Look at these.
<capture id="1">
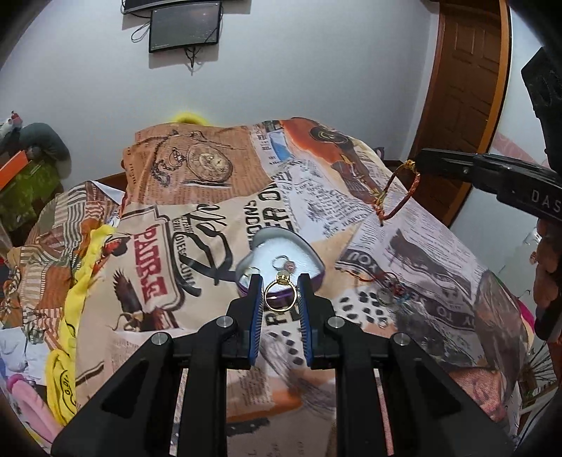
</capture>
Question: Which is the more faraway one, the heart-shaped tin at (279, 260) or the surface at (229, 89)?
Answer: The surface at (229, 89).

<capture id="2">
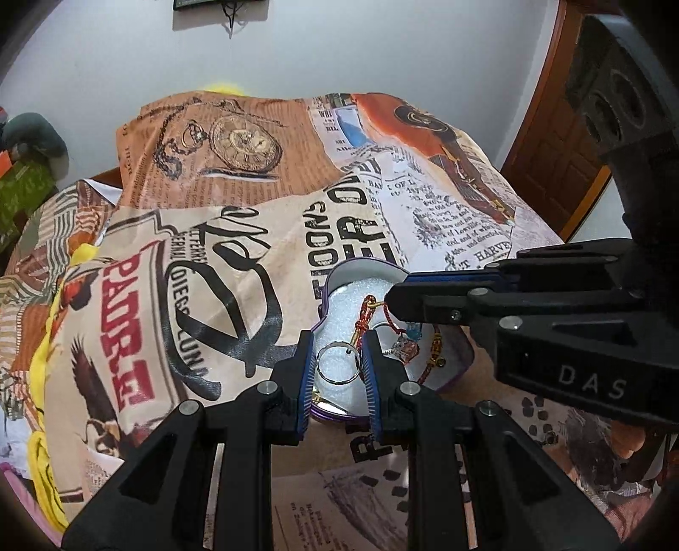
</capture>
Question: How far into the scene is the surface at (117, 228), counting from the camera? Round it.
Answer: 0.25 m.

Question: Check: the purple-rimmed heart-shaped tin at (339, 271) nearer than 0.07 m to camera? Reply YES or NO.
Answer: NO.

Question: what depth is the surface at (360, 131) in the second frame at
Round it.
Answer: 0.53 m.

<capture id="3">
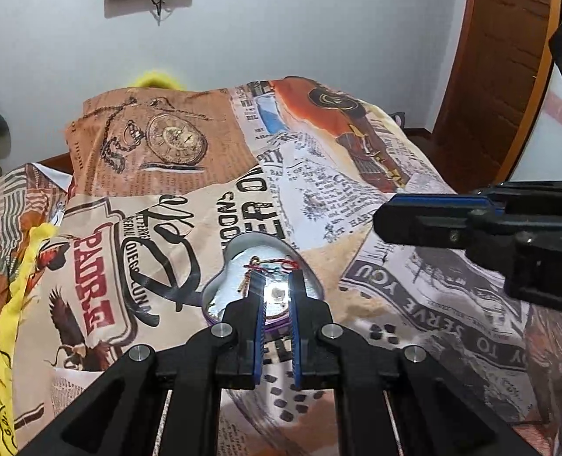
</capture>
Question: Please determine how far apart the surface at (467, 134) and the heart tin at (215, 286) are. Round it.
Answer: 2.16 m.

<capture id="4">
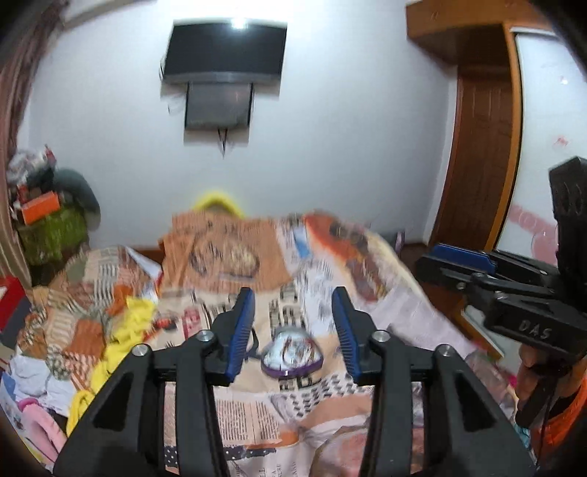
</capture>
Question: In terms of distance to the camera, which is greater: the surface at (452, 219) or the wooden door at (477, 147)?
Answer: The surface at (452, 219).

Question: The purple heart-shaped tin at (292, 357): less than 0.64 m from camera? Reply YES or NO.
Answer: YES.

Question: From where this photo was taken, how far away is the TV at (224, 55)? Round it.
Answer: 0.97 m.

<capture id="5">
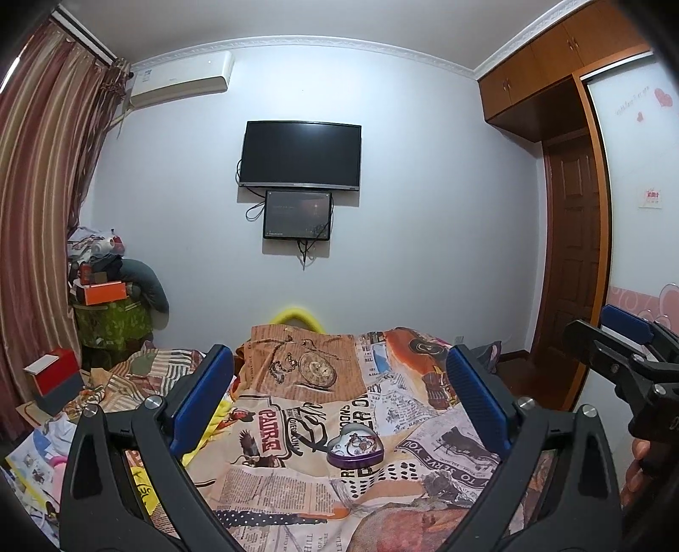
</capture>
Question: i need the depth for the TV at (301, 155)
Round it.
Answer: 1.46 m.

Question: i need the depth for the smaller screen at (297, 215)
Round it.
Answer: 1.50 m.

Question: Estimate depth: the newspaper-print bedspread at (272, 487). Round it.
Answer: 0.29 m.

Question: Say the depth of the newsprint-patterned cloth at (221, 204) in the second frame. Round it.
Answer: 0.32 m.

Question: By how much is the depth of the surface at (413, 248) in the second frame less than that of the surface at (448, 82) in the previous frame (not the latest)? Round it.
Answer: 1.27 m.

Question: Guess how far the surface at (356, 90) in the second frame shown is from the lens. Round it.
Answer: 1.11 m.

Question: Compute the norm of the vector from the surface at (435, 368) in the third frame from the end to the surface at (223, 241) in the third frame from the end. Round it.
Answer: 0.25 m.

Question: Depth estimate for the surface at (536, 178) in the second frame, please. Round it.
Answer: 1.48 m.

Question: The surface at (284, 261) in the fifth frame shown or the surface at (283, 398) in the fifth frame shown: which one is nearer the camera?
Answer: The surface at (283, 398) in the fifth frame shown.

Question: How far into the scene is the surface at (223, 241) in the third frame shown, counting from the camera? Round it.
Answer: 0.29 m.

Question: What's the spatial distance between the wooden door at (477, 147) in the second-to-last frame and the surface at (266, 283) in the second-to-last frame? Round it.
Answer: 2.12 m.

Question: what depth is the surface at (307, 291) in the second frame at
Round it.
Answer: 0.18 m.

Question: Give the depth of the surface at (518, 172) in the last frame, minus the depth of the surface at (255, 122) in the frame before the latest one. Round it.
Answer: 0.47 m.

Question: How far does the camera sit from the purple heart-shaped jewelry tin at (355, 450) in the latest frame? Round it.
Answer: 0.39 m.

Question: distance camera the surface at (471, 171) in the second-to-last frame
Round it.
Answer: 1.53 m.

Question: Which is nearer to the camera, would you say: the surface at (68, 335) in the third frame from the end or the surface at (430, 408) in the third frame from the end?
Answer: The surface at (430, 408) in the third frame from the end.

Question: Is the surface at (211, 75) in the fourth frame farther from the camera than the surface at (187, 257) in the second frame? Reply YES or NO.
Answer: YES.

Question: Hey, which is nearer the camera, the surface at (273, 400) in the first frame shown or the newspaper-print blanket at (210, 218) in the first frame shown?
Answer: The surface at (273, 400) in the first frame shown.

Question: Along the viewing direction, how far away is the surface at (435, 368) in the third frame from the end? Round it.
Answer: 0.06 m.

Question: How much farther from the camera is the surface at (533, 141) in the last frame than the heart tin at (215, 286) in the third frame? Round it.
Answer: 1.48 m.

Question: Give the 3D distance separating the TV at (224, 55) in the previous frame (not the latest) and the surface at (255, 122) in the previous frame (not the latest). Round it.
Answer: 0.50 m.

